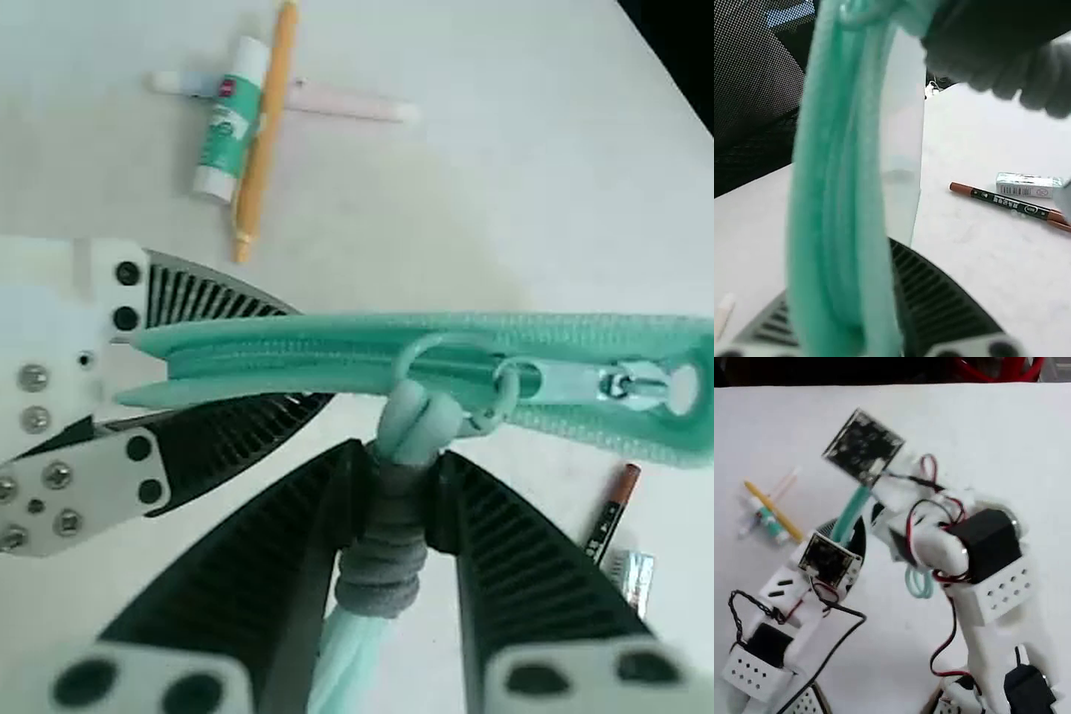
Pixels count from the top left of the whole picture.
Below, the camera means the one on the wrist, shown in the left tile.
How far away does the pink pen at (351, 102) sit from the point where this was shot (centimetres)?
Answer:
36.4 cm
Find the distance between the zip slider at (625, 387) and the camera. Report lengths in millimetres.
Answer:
147 mm
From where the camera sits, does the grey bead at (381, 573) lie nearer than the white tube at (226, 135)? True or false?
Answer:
true
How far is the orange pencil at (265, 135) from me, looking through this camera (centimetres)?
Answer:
34.6 cm
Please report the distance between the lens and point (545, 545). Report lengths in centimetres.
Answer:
10.4 cm
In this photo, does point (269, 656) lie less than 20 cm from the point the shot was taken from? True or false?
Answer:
true
